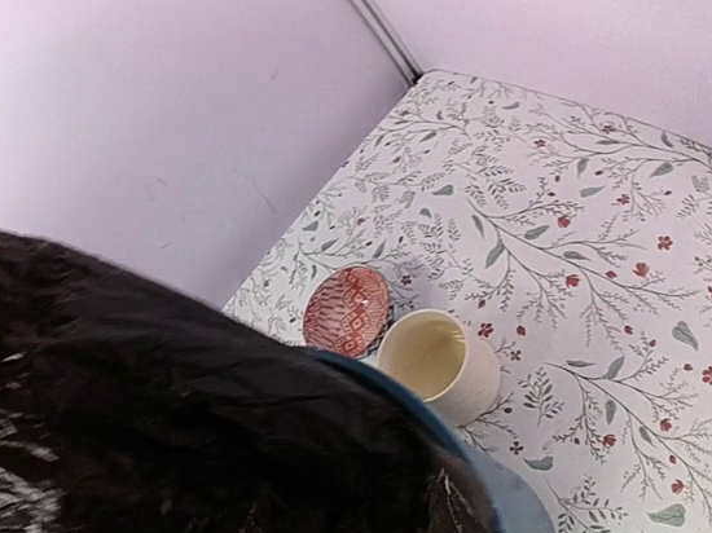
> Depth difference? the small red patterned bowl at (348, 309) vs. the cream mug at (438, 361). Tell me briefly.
That's about 0.105 meters.
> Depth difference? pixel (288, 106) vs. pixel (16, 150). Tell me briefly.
That's about 0.204 meters.
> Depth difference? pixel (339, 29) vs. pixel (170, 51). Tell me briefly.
That's about 0.119 meters.
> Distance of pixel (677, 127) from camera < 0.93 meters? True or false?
true
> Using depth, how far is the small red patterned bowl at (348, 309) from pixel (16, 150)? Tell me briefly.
I'd say 0.524 meters.
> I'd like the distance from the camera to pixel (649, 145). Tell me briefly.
Around 0.424 meters.
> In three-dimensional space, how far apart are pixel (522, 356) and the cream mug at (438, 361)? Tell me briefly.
Close to 0.086 meters.
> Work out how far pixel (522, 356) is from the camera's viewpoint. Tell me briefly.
It's 0.409 meters away.
